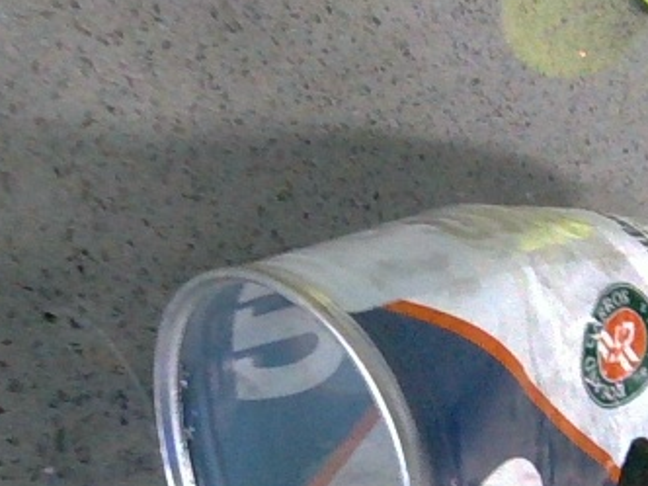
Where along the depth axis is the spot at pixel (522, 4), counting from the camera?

The z-distance from the camera to the spot at pixel (522, 4) is 30.9cm.

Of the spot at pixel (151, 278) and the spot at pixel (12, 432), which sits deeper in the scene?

Of the spot at pixel (151, 278) and the spot at pixel (12, 432), the more distant from the viewpoint is the spot at pixel (151, 278).

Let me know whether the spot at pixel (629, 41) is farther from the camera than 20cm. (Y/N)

Y

